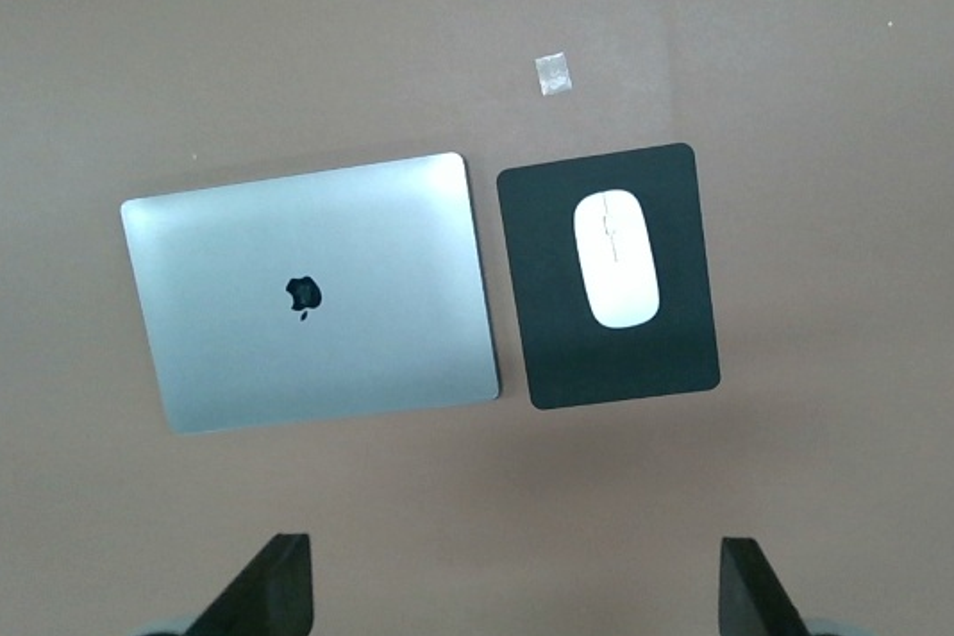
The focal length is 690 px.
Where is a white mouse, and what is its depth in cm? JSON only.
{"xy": [617, 265], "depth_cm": 58.0}
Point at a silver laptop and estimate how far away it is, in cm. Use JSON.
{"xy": [308, 297], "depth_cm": 59.3}
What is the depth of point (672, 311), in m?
0.58
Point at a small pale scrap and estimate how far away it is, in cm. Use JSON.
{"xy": [552, 74], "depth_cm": 56.2}
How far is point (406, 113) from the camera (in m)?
0.57
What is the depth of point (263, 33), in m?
0.57
